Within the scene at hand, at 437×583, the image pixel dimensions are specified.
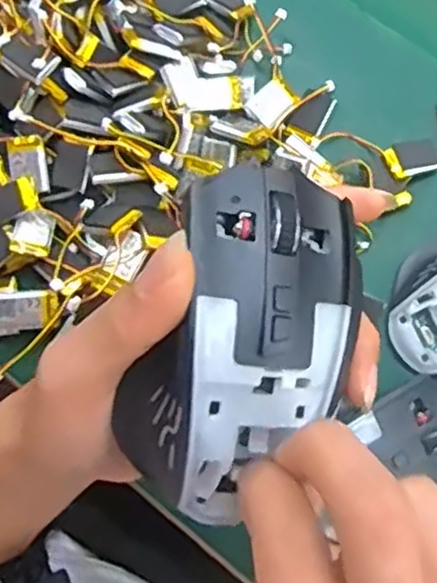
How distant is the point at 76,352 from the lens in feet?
0.717

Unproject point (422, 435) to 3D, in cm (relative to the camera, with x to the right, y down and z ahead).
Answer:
(10.2, 7.0, 33.9)

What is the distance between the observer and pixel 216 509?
0.236 m

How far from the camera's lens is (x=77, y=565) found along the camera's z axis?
480 millimetres

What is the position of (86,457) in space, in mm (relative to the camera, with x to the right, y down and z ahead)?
(-43, 55, 252)

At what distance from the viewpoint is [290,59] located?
407mm

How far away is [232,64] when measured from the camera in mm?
383

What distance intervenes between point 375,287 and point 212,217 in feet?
0.606

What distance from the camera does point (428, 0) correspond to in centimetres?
41.7

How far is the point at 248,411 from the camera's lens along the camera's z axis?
0.708 feet

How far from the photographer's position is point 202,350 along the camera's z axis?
20.5cm

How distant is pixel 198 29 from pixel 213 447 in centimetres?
26.9

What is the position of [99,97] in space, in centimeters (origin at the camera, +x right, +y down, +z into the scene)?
(-6.6, -11.1, 39.0)

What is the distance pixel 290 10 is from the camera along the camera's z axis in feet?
1.348
